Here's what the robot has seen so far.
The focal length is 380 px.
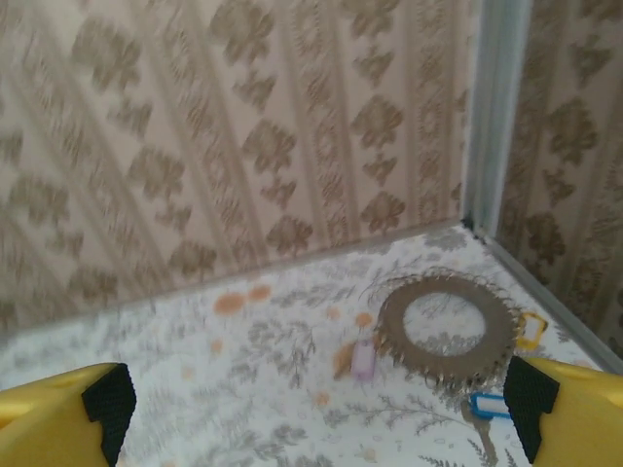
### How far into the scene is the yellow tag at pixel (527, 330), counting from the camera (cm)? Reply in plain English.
Roughly 38.6 centimeters.

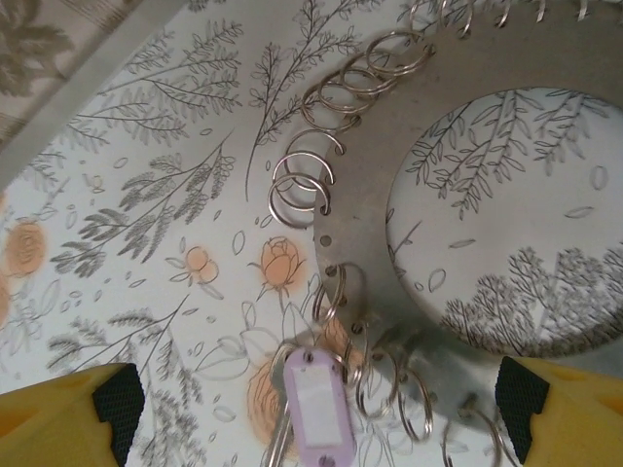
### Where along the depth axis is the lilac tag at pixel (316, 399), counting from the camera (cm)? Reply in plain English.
The lilac tag at pixel (316, 399) sits about 14.2 centimeters away.

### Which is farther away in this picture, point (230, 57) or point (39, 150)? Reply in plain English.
I'd go with point (39, 150).

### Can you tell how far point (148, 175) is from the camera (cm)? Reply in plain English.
17.3 centimeters.

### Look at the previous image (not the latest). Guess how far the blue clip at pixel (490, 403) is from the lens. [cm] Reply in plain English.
Around 33.1 centimeters.

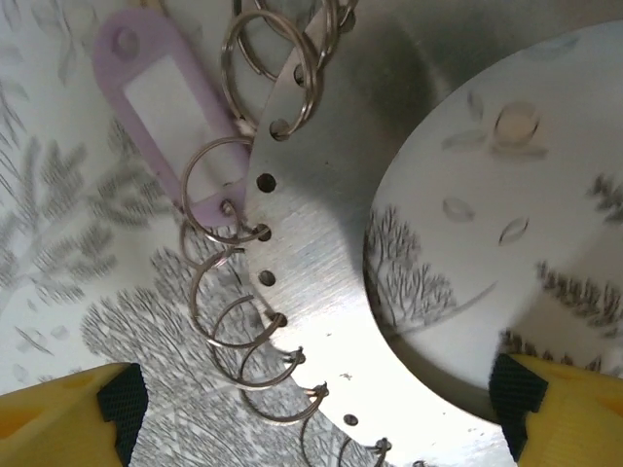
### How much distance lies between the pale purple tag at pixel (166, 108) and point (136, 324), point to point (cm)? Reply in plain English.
Straight line: 6.4 centimeters.

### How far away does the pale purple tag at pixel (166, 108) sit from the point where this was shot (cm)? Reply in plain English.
Estimated at 8.6 centimeters.

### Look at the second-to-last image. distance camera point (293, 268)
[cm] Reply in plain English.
Looks like 15.0 centimeters.

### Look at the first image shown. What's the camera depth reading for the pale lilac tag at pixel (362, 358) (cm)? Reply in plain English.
Somewhere near 38.7 centimeters.

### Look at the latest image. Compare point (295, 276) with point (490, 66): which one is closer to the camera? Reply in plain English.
The closer one is point (490, 66).

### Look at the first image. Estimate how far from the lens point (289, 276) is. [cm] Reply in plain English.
Depth: 51.3 centimeters.

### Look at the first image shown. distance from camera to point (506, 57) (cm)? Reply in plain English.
Looks like 43.8 centimeters.

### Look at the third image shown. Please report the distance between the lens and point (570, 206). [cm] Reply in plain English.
About 7.5 centimeters from the camera.

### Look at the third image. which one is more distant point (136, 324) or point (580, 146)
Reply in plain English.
Point (136, 324) sits farther back.

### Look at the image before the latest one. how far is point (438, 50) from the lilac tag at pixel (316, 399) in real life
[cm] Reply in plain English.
approx 13.5 centimeters

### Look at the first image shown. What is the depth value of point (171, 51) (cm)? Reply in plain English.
Roughly 39.6 centimeters from the viewpoint.

